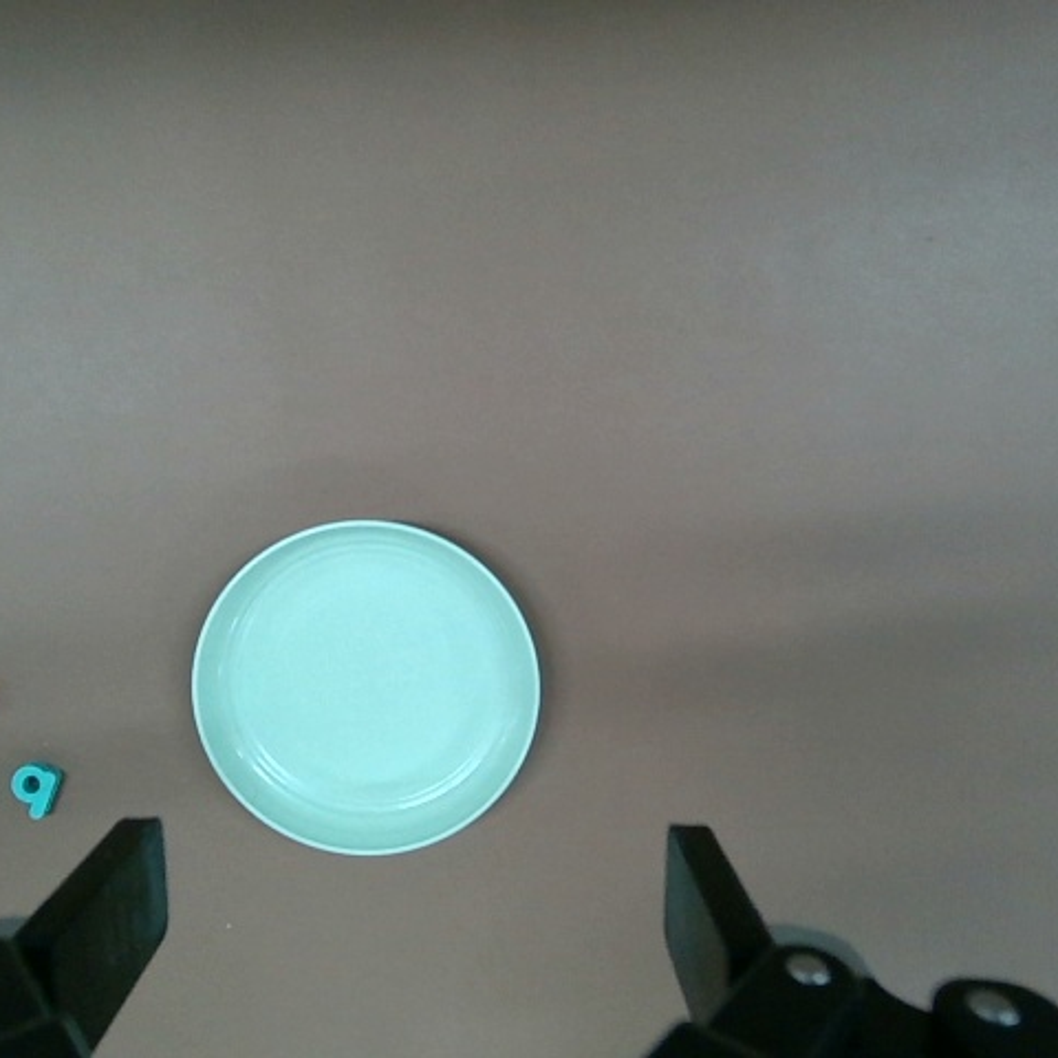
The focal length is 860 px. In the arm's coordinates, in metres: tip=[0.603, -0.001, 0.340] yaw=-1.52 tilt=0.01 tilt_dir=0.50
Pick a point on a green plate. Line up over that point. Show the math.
Green plate: pixel (366, 686)
Where the gripper would land: (457, 575)
Offset right in the picture ≈ -0.056 m
Offset up in the picture ≈ -0.068 m
Picture right, in the arm's axes = (cos(yaw), sin(yaw)) = (cos(-1.52), sin(-1.52)) = (0.051, -0.999)
Picture up, in the arm's axes = (-sin(yaw), cos(yaw)) = (0.999, 0.051)
Move = offset right × picture right + offset up × picture up = -0.056 × (0.051, -0.999) + (-0.068) × (0.999, 0.051) = (-0.071, 0.052) m
New position = tip + move = (0.603, -0.001) + (-0.071, 0.052) = (0.532, 0.051) m
Distance to move = √((-0.071)² + 0.052²) = 0.088 m
Lined up already (within 0.02 m)? 0.088 ≥ 0.02, so no
